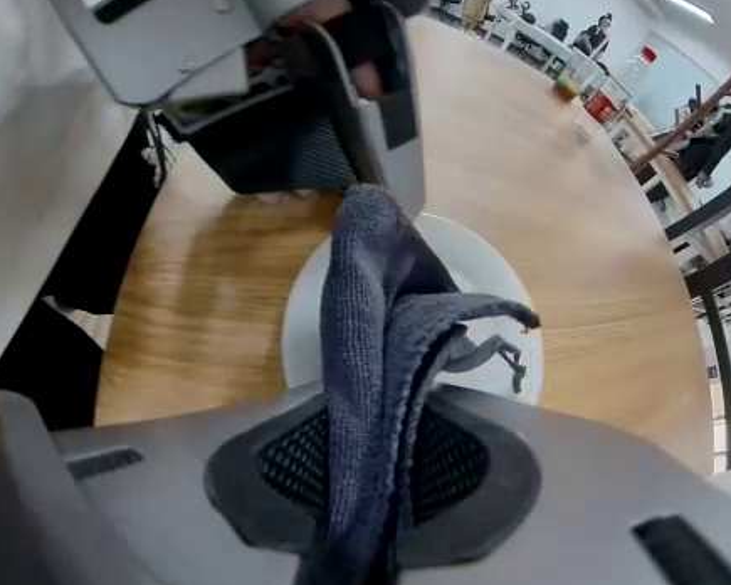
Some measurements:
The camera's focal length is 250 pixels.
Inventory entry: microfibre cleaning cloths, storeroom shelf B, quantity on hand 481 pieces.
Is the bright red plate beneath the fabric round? The plate is round, but white rather than red.
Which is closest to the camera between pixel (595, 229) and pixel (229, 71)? Pixel (229, 71)
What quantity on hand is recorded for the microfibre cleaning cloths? 481 pieces
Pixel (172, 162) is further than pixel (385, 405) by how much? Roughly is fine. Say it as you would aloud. Fifty-two millimetres
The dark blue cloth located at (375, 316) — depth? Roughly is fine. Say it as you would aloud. Eighty-six millimetres
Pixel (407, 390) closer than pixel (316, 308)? Yep
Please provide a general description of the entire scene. A dark blue cloth hangs over a white plate on a light wooden table, with grey and black gripper hardware at the top and bottom of the view. In the background is a bright room with further tables, assorted items and a person in dark clothing.
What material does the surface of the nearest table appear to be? Light brown wood
